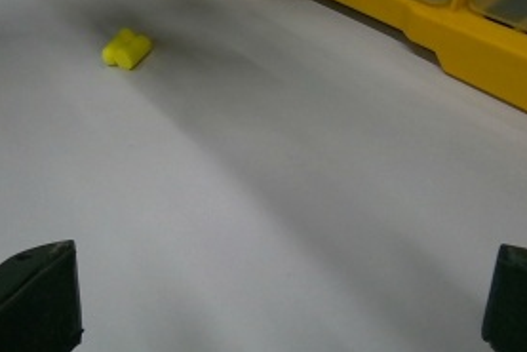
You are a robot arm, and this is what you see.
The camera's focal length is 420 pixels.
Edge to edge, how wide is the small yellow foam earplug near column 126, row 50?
Approximately 2.6 cm.

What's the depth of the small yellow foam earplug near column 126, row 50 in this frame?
Maybe 24.2 cm.

